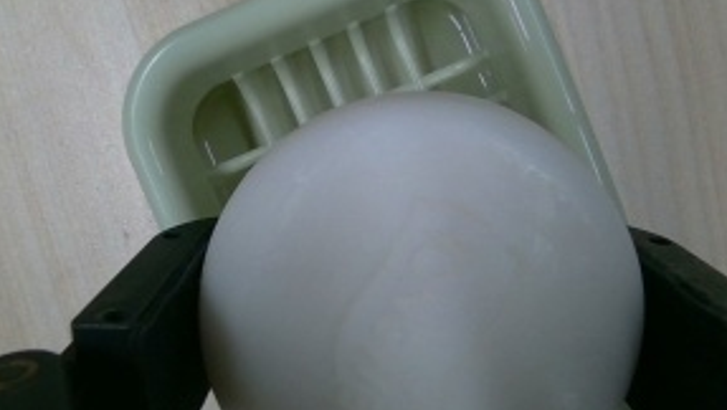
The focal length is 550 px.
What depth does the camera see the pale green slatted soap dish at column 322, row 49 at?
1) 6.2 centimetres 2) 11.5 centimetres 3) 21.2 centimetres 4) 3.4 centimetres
2

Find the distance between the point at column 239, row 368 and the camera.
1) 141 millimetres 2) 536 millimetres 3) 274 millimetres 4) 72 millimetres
4

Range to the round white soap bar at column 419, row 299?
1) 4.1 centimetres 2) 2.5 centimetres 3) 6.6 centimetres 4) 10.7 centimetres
3

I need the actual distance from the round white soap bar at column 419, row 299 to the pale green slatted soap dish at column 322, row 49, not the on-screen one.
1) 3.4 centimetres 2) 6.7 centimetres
2

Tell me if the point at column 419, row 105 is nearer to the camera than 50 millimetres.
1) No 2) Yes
1

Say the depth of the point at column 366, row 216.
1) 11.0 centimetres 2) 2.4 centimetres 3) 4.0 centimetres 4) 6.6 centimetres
4

